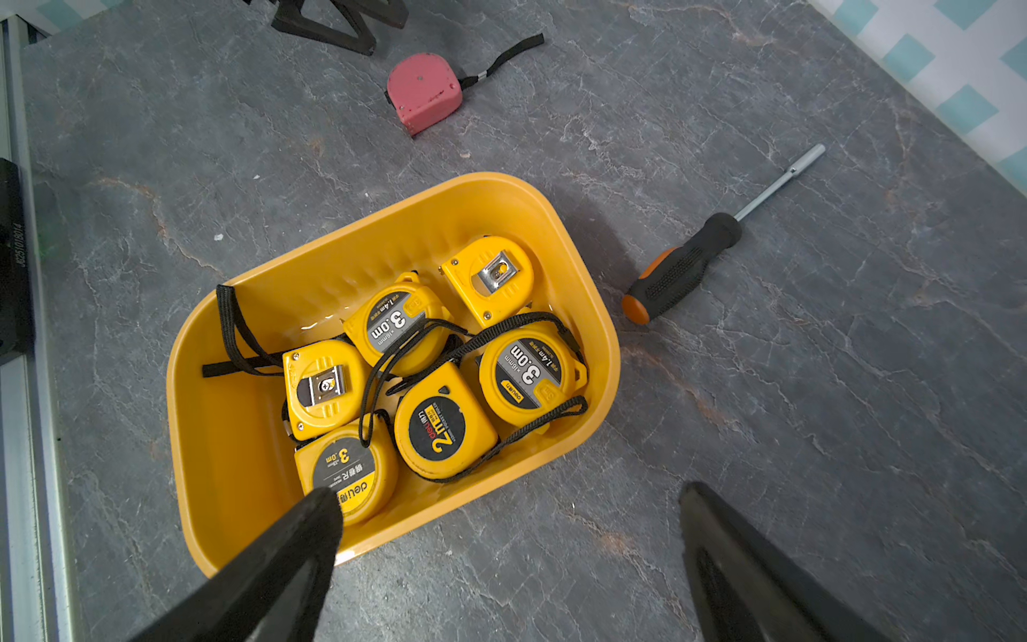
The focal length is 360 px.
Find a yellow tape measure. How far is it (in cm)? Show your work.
Location: (326, 368)
Edges: (321, 341), (334, 428)
Size in pixels = sqrt((334 - 321)**2 + (428 - 341)**2) = 88 px
Actual size ~ 5.5 cm
Depth = focal length * actual size / size in pixels = 360 * 5.5 / 88 = 22.5 cm
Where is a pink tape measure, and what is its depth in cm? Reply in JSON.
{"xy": [426, 88], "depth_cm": 30.6}
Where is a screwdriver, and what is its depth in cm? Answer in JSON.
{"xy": [675, 273], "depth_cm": 23.4}
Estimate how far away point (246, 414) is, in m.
0.238
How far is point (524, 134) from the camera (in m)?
0.310
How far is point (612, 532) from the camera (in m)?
0.225
